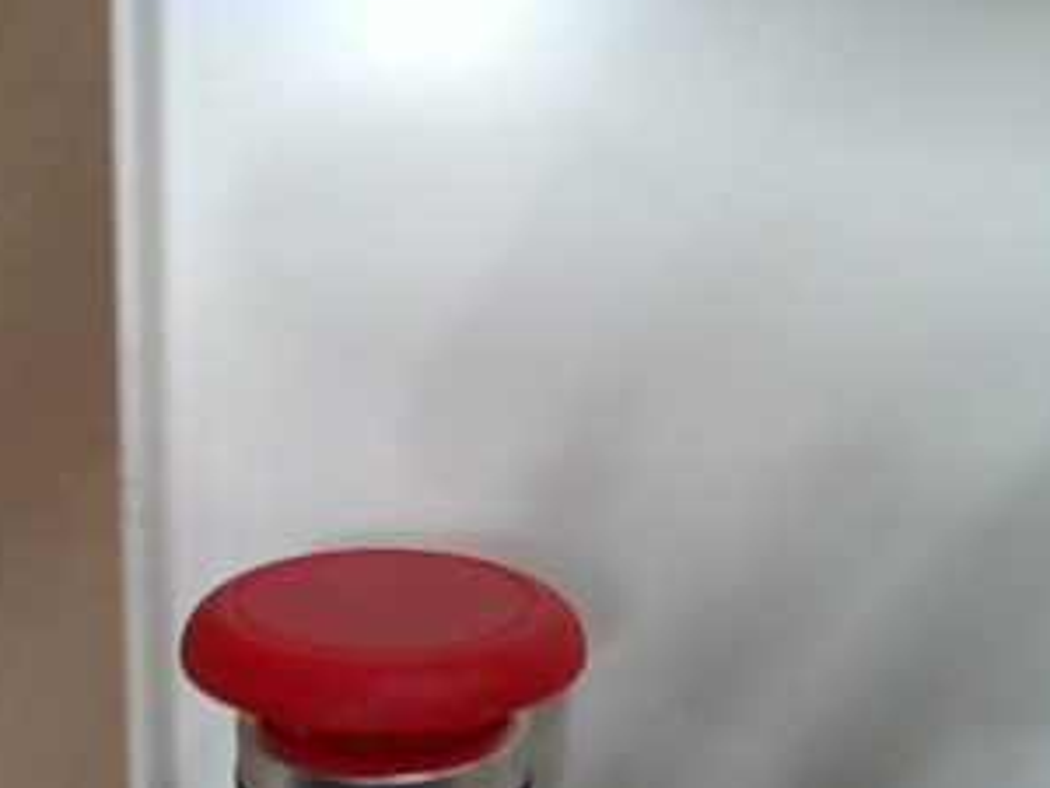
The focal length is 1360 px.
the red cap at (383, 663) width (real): 38 millimeters
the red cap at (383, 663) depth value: 124 millimeters
